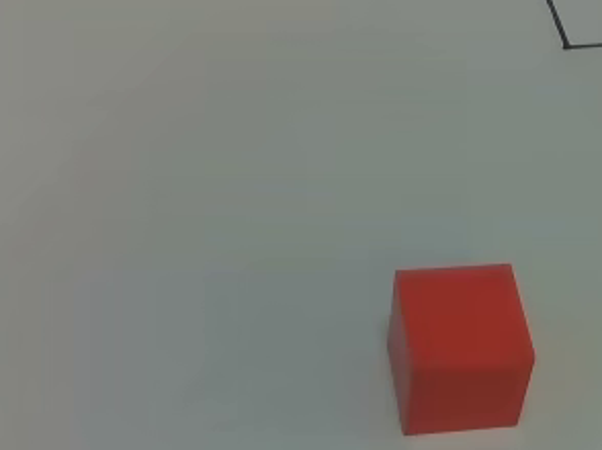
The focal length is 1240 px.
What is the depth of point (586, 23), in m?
0.448
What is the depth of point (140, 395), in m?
0.337
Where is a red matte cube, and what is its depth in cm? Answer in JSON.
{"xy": [459, 338], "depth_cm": 31.8}
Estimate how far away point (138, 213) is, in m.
0.374
